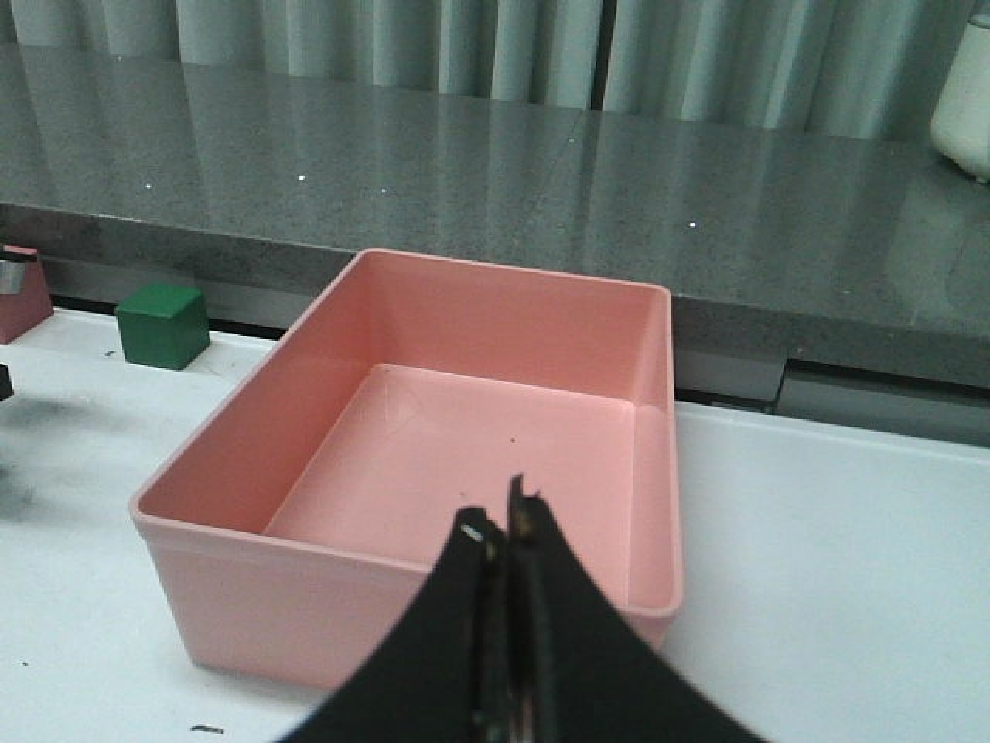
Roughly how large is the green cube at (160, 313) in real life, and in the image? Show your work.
True size ≈ 7.1 cm
Opposite edges: (156, 283), (169, 368)
Apparent size = √((169 − 156)² + (368 − 283)²) = 86 px
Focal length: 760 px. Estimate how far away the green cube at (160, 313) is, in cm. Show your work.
Depth = focal length × true size / apparent size = 760 × 7.1 / 86 = 62.7 cm
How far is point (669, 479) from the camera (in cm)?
36.9
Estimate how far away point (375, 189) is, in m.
0.740
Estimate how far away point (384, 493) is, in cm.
49.0
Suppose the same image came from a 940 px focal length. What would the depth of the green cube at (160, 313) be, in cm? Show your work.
Depth = focal length × true size / apparent size = 940 × 7.1 / 86 = 77.6 cm
